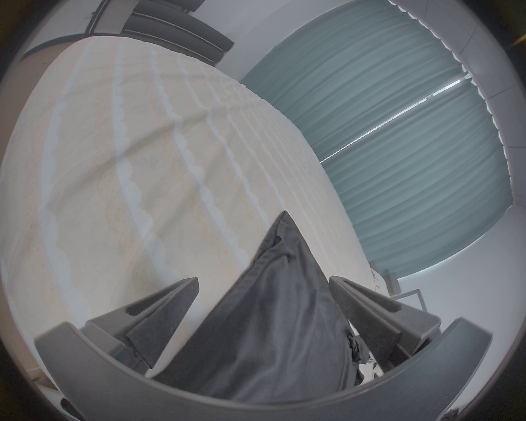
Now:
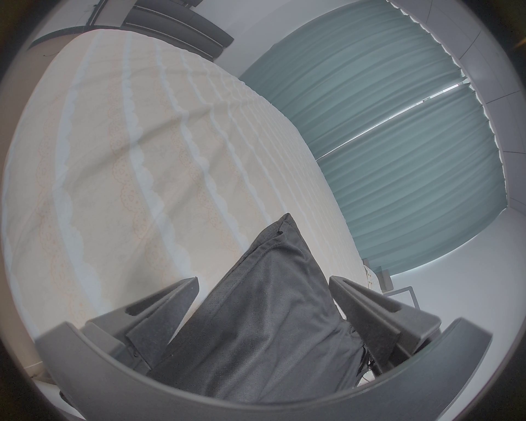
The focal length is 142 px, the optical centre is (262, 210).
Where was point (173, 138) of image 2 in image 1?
[164, 146]
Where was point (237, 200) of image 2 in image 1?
[236, 212]
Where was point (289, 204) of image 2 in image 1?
[294, 212]
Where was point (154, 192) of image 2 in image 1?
[143, 209]
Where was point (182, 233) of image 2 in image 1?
[173, 254]
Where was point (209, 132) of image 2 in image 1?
[206, 138]
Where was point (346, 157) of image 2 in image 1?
[351, 158]
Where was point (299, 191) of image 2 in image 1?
[305, 197]
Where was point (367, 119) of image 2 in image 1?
[371, 119]
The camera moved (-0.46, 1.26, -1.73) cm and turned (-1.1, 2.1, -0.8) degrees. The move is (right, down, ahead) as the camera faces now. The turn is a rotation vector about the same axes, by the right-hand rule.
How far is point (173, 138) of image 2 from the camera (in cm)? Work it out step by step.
In image 1: (164, 146)
Lens distortion: too large to triangulate
Estimated depth ≈ 14.6 cm
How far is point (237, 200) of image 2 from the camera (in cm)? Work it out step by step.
In image 1: (236, 212)
Lens distortion: small
With the camera's turn undone = (236, 212) rotated by (1.1, -2.1, 0.8) degrees = (231, 209)
Shift in y = 209 - 200 = 9 px, too small to triangulate
Estimated depth ≈ 19.7 cm
